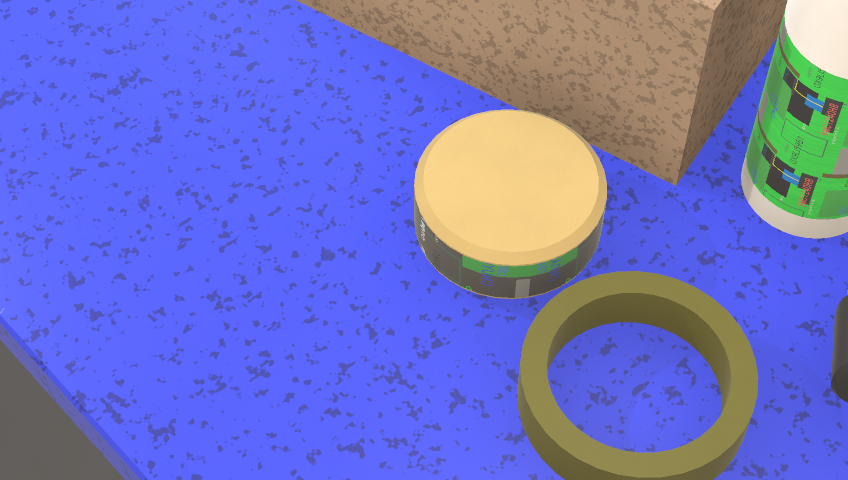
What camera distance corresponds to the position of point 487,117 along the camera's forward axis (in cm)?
74.0

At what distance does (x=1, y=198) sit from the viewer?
0.76 m

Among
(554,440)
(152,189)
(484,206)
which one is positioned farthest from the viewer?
(152,189)

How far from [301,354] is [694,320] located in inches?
6.66

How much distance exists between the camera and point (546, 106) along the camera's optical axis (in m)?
0.77

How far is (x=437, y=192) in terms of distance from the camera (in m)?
0.72

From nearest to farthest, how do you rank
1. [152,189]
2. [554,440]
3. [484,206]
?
[554,440] < [484,206] < [152,189]

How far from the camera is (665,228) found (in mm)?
749

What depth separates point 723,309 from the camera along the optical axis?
2.284 ft

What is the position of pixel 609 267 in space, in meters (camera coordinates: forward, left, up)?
(0.737, -0.083, -0.012)

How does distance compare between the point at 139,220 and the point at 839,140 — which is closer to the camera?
the point at 839,140

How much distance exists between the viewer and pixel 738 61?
75.6cm

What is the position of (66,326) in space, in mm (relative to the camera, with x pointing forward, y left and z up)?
(718, 156, -38)

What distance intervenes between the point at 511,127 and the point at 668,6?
0.10 metres

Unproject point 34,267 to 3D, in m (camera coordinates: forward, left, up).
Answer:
(0.736, 0.174, -0.012)

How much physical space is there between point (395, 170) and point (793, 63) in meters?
0.19

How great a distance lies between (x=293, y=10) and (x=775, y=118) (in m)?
0.26

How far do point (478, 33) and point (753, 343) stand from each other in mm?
190

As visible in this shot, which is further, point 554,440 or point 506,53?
point 506,53

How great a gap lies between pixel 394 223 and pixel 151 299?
4.51 inches

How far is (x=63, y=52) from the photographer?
0.81 m

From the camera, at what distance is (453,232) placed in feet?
2.31
